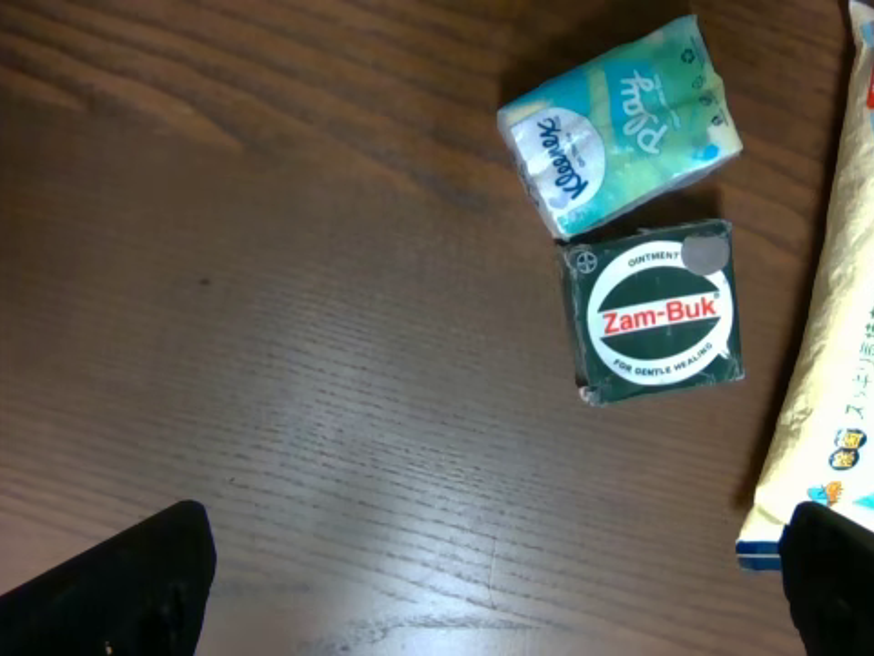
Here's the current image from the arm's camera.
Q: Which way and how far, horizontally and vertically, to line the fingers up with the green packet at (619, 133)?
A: 4.4 cm to the right and 4.3 cm up.
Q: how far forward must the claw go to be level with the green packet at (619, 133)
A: 14.2 cm.
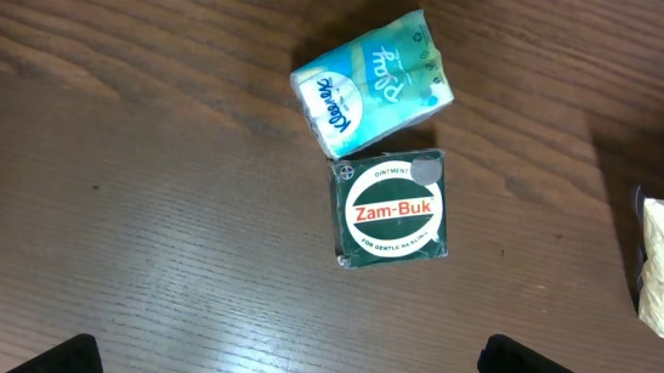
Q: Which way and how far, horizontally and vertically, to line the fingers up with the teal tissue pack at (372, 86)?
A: 4.4 cm to the right and 4.4 cm up.
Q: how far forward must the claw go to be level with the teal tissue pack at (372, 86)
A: 14.1 cm.
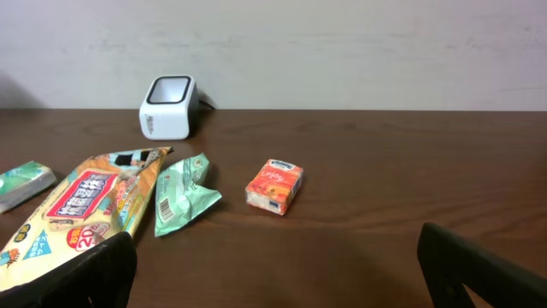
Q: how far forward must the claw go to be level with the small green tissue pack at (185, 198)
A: 18.8 cm.
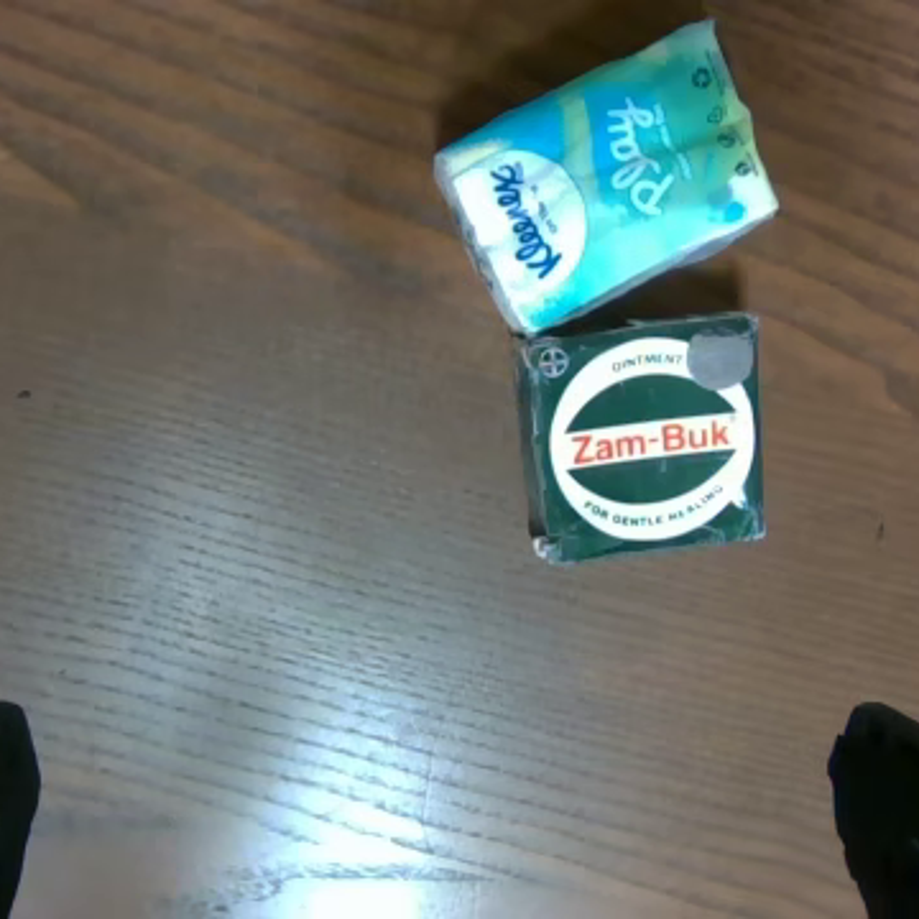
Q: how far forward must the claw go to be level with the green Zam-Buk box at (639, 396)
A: 13.7 cm.
